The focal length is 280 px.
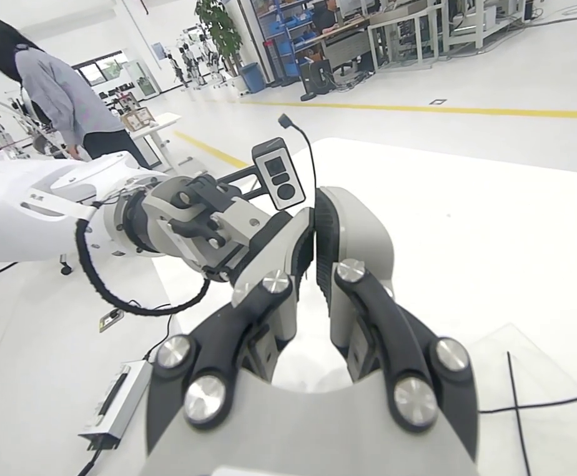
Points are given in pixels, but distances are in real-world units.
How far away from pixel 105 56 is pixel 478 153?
678.9cm

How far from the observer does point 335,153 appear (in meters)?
0.718

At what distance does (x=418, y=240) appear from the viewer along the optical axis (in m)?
0.410

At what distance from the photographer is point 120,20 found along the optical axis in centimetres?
526.1

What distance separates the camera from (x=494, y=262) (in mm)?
337

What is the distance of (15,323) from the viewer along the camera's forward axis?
2.044 m

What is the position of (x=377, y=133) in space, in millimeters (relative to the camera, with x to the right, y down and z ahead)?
(811, -946, 2346)

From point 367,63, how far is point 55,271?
443.2 cm

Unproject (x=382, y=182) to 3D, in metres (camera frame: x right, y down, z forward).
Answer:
(0.196, -0.116, 0.548)

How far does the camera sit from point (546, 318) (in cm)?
27.6

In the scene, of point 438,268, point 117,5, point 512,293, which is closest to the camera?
point 512,293

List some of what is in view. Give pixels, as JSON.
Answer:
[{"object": "clear sheet", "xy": [571, 386]}]

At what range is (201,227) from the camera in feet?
0.693

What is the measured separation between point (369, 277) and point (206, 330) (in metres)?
0.049

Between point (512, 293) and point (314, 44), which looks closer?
point (512, 293)

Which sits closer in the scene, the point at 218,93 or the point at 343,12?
the point at 343,12

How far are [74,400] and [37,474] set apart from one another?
0.243 meters

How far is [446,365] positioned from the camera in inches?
2.62
